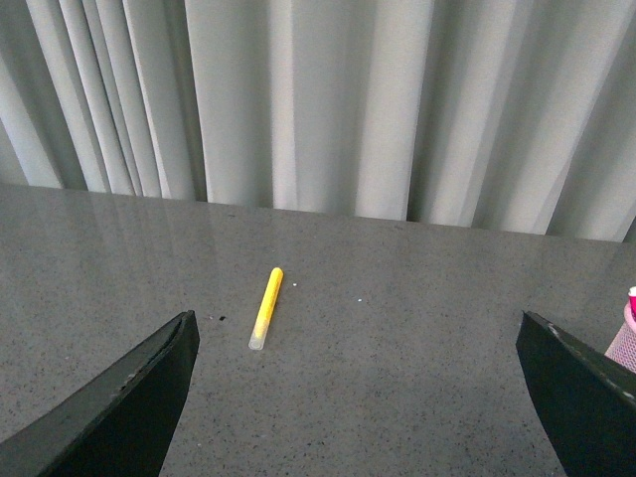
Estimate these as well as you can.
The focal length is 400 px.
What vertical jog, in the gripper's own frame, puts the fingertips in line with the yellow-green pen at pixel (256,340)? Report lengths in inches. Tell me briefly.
Move the gripper 9.1 inches down.
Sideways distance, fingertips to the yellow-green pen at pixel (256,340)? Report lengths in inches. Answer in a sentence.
The left/right displacement of the yellow-green pen at pixel (256,340) relative to the tool tip is 2.9 inches to the left.
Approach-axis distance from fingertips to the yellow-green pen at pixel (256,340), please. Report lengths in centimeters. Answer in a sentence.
Along the tool axis, the yellow-green pen at pixel (256,340) sits beyond the tool tip by 23.7 centimeters.
